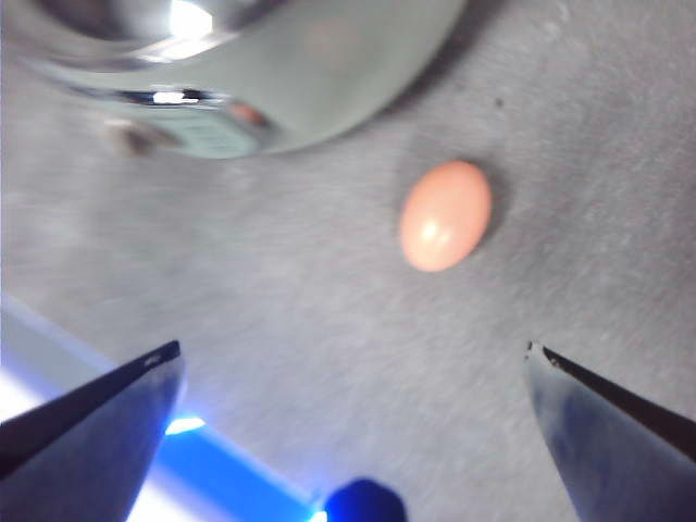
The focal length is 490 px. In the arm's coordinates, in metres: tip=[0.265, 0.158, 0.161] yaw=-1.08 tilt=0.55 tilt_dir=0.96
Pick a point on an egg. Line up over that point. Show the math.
Egg: at (446, 216)
Spot straight below the gripper: (425, 335)
Offset right in the picture ≈ 0.016 m
Offset up in the picture ≈ 0.061 m
Picture right, in the arm's axes = (cos(yaw), sin(yaw)) = (cos(-1.08), sin(-1.08)) = (0.471, -0.882)
Picture up, in the arm's axes = (-sin(yaw), cos(yaw)) = (0.882, 0.471)
Move = offset right * picture right + offset up * picture up = 0.016 * (0.471, -0.882) + 0.061 * (0.882, 0.471) = (0.061, 0.015) m
New position = tip + move = (0.265, 0.158) + (0.061, 0.015) = (0.326, 0.173) m
Distance to move = sqrt(0.061^2 + 0.015^2) = 0.063 m
Already lined up (within 0.02 m)? 0.063 >= 0.02, so no
